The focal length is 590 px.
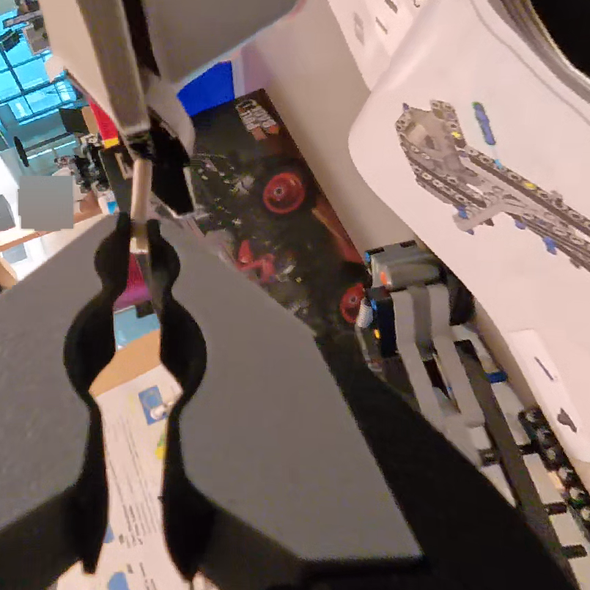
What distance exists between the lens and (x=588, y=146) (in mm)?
178

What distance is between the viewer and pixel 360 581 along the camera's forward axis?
6.7 cm

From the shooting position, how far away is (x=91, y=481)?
0.068 meters

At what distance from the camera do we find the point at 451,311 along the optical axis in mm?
303

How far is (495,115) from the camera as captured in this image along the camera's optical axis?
19.5cm

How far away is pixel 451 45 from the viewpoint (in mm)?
189

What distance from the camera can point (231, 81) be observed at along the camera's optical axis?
0.553m

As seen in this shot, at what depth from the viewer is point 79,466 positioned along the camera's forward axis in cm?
7.0

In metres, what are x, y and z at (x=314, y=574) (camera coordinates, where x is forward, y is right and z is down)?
(0.066, 0.001, 0.030)

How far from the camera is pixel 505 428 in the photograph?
28.7 cm
